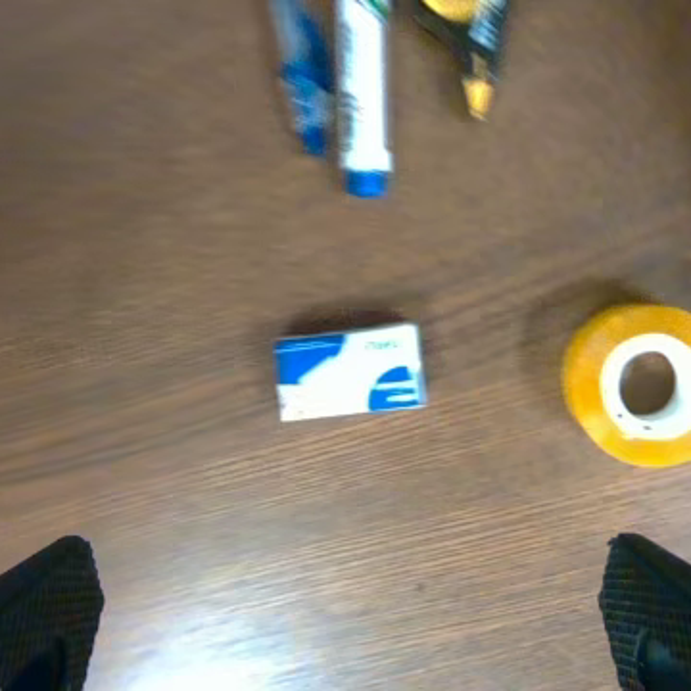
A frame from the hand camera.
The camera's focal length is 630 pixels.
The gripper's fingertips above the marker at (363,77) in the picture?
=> No
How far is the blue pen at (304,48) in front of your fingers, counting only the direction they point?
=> ~18.2 centimeters
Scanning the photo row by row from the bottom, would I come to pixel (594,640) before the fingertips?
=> Yes
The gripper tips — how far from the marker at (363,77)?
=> ~18.1 centimeters
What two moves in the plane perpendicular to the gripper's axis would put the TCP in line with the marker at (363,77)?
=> Right by 0.2 centimeters, up by 6.1 centimeters
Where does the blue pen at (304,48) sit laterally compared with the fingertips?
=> Left by 2.0 centimeters
